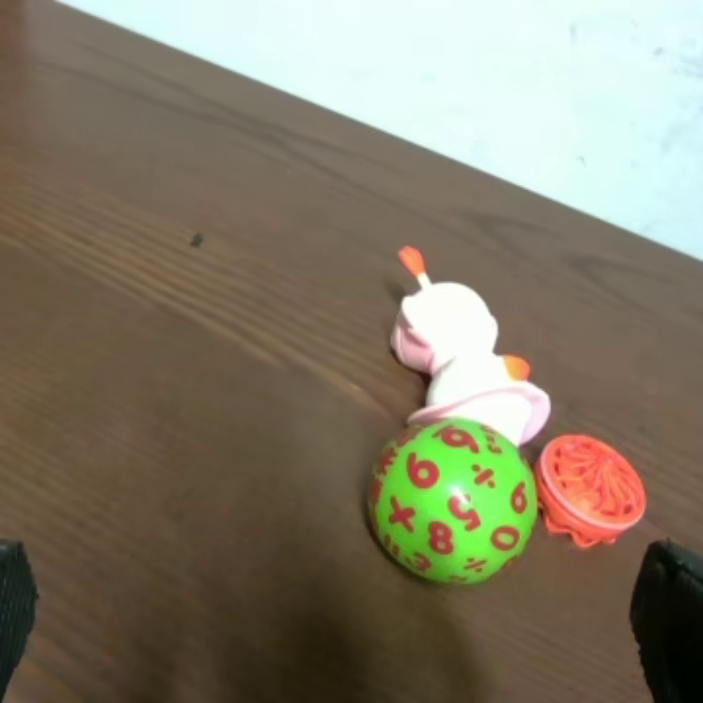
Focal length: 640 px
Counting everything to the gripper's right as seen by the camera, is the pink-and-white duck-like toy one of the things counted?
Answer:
yes
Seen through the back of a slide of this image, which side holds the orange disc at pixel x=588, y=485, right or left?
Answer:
left
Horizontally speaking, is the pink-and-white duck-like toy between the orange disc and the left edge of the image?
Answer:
yes
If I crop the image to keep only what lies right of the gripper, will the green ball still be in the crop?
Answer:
yes
